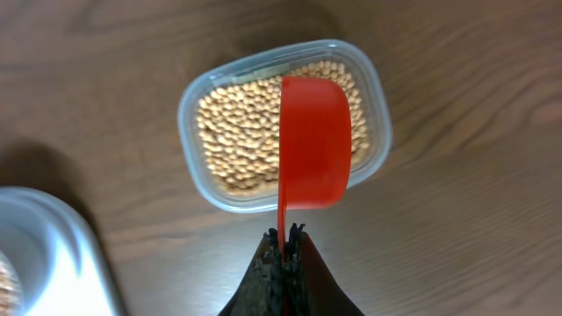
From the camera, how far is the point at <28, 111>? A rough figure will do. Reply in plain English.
Its depth is about 29 cm.
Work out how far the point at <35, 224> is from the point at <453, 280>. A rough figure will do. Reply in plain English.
Roughly 41 cm in a straight line.
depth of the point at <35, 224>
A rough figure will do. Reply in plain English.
Looks like 25 cm.
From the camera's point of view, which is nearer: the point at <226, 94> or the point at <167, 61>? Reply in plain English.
The point at <226, 94>.
